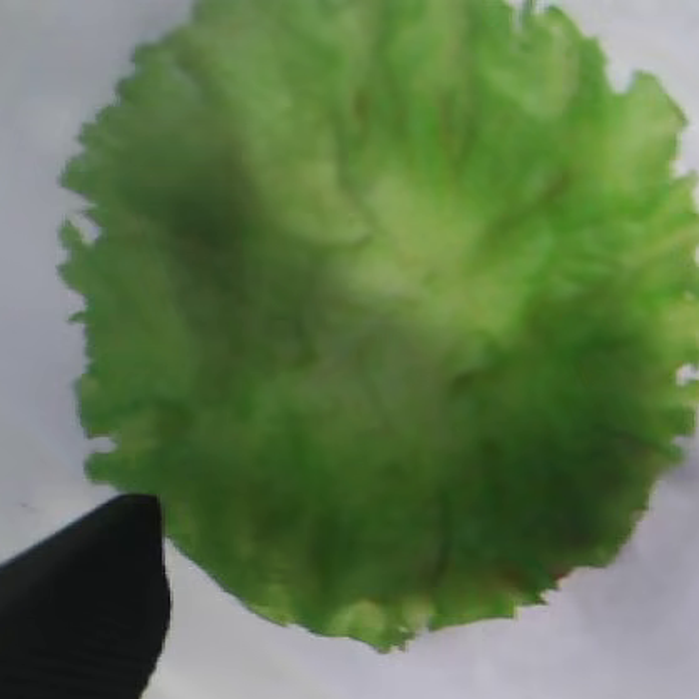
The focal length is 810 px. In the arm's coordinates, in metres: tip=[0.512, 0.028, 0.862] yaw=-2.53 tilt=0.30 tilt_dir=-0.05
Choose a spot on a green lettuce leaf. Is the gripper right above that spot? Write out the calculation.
Green lettuce leaf: at (401, 301)
Where the gripper would land: (484, 496)
Error right in the image ≈ -0.016 m
Error up in the image ≈ 0.033 m
Image right, in the arm's axes = (cos(yaw), sin(yaw)) = (cos(-2.53), sin(-2.53)) = (-0.819, -0.574)
Image up, in the arm's axes = (-sin(yaw), cos(yaw)) = (0.574, -0.819)
Move = error right * image right + error up * image up = -0.016 * (-0.819, -0.574) + 0.033 * (0.574, -0.819) = (0.032, -0.018) m
Target = tip + move = (0.512, 0.028) + (0.032, -0.018) = (0.544, 0.010) m
Length of the move = sqrt(0.032^2 + (-0.018)^2) = 0.037 m
Lined up (within 0.02 m)? 0.037 >= 0.02, so no
